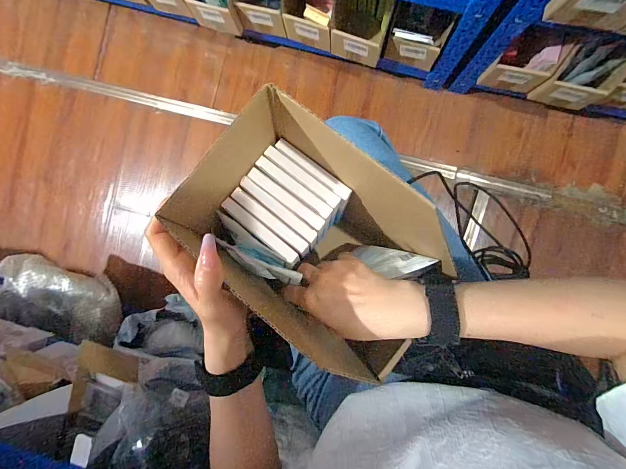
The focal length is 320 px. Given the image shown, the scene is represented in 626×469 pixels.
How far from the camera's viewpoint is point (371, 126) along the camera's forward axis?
1.641 feet

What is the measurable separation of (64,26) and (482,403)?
163.8 cm

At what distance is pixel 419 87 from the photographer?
102.4 cm

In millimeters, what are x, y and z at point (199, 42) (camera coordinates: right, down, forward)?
(-386, -650, 1089)

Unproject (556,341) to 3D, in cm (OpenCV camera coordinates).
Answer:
(19.5, 8.6, 26.1)

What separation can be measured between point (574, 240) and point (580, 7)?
2.390 feet

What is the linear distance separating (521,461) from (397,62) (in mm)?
985

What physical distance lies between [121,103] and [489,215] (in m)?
1.302

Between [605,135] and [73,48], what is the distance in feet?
5.942

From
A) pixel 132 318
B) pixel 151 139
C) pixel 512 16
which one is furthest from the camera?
pixel 151 139

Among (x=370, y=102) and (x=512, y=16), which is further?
(x=370, y=102)

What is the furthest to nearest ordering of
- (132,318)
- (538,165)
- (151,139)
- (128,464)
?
(151,139)
(538,165)
(132,318)
(128,464)

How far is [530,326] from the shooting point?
0.267 meters

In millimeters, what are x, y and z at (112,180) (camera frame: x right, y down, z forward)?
(-726, -196, 1159)

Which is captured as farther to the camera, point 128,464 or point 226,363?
point 128,464

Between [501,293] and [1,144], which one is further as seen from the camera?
[1,144]

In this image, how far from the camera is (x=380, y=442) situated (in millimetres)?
290

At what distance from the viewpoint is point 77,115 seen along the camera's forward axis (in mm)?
1128

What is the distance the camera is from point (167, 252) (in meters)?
0.258

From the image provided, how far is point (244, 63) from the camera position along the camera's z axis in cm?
109.8

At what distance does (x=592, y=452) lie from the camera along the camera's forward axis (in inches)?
8.07

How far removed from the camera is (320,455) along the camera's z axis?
319 millimetres

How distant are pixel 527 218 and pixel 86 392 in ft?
4.094
